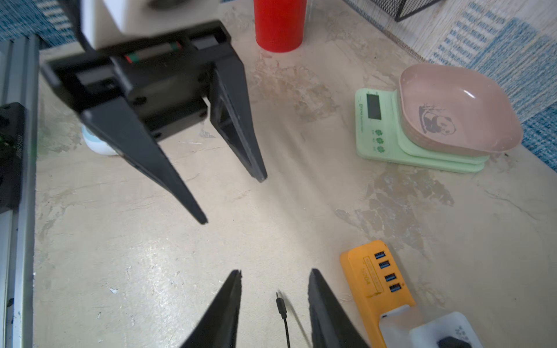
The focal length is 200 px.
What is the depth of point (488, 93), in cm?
28.7
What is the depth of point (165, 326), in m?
0.217
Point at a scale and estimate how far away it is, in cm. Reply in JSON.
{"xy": [383, 143], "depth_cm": 30.0}
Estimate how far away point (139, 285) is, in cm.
23.4
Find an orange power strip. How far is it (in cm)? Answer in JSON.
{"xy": [380, 290], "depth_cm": 20.7}
